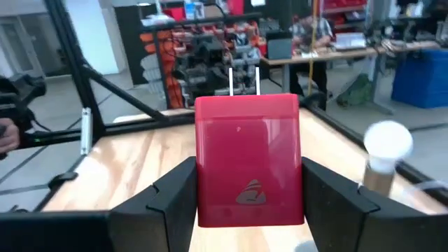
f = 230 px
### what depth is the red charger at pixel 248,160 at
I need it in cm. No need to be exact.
The red charger at pixel 248,160 sits 9cm from the camera.

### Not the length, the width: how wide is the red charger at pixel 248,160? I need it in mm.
The width across the red charger at pixel 248,160 works out to 43mm.

